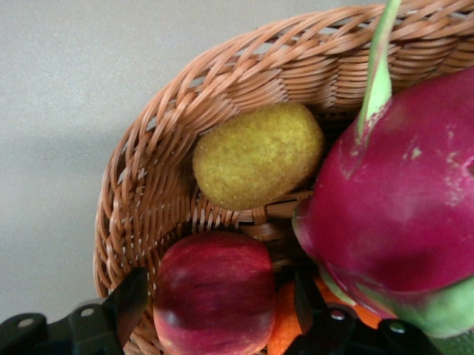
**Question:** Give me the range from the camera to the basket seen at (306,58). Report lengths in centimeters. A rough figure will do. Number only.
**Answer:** 12

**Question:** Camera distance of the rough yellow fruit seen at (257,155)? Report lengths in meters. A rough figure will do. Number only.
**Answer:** 0.13

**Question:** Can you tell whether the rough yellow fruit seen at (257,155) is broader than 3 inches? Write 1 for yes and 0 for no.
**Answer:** 0

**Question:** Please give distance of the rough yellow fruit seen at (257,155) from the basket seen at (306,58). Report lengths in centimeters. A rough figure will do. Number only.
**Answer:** 5

